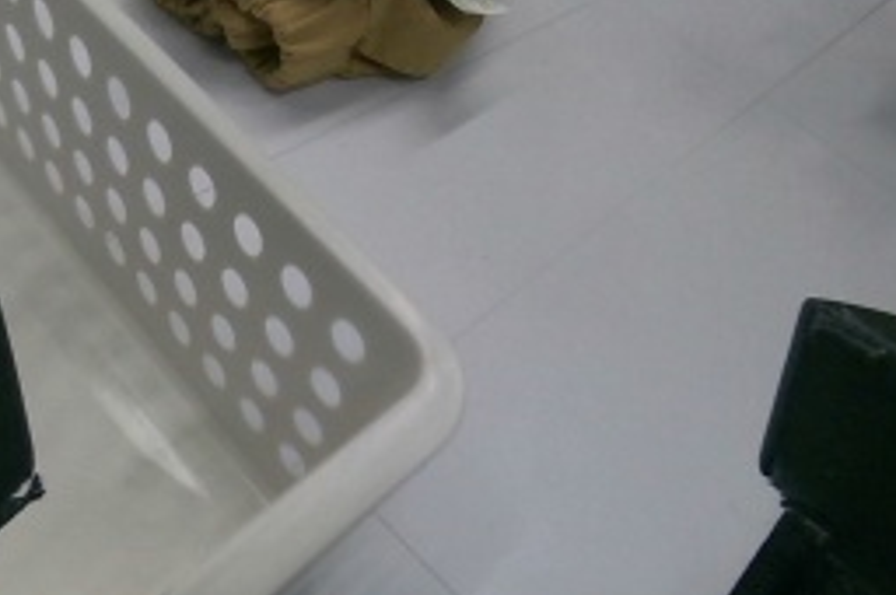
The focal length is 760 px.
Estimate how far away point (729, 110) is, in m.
0.352
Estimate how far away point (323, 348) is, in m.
0.150
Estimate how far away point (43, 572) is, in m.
0.176
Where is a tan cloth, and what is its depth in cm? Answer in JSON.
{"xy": [309, 26], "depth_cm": 25.7}
